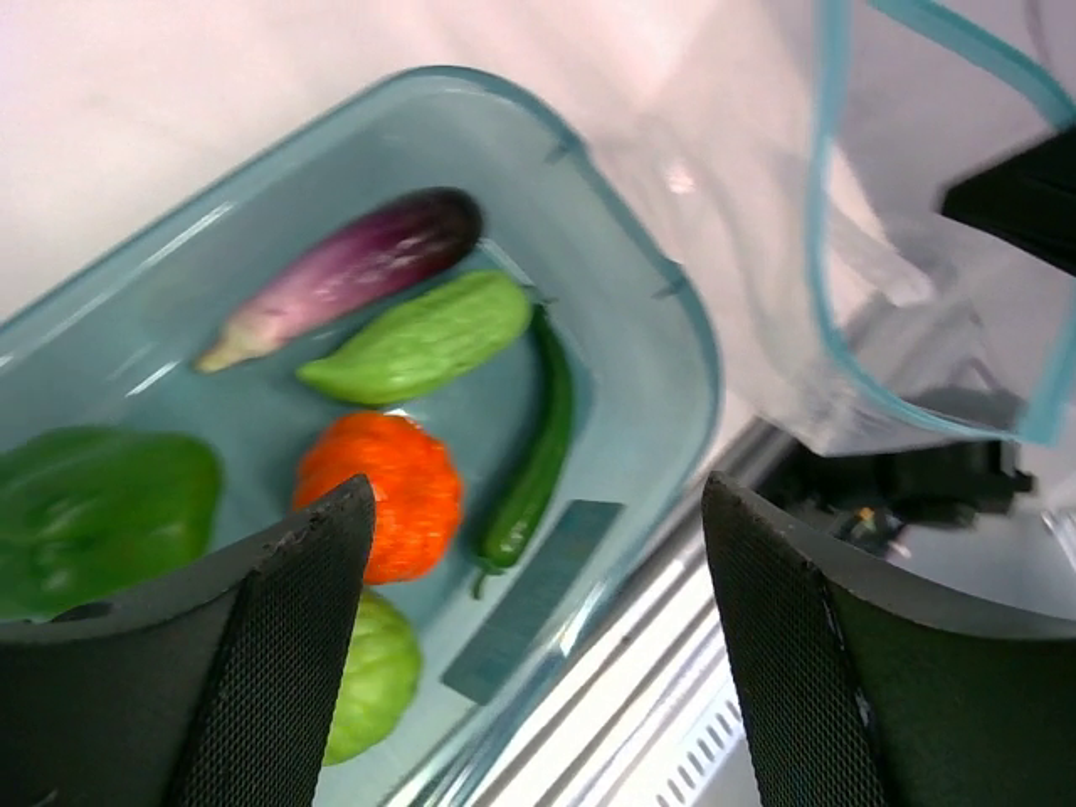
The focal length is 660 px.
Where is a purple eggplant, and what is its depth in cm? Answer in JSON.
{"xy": [416, 236], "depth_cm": 34.6}
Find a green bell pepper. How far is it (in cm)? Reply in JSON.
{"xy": [106, 505], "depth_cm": 22.5}
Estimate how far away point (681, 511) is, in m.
0.459
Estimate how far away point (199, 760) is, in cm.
7.5
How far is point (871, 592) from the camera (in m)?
0.081
